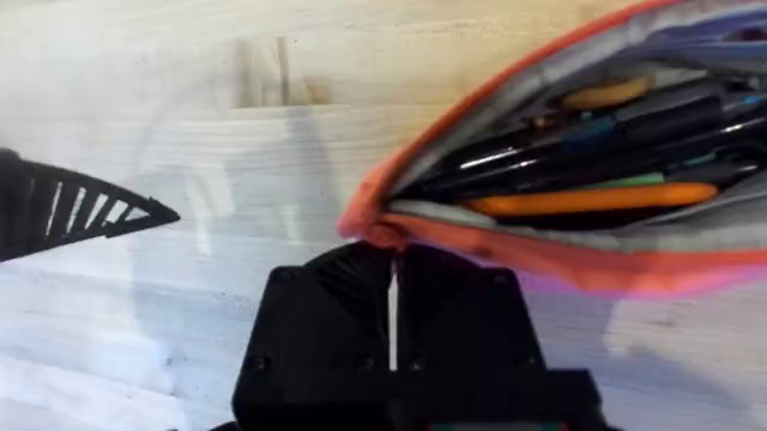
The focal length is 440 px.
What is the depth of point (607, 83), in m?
0.201
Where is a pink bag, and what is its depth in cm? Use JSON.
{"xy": [671, 278], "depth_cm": 18.0}
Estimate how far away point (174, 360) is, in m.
0.350
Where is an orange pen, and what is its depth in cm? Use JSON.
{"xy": [593, 198], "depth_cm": 19.9}
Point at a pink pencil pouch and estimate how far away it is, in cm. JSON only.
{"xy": [575, 256], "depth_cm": 18.0}
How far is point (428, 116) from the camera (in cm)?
26.6
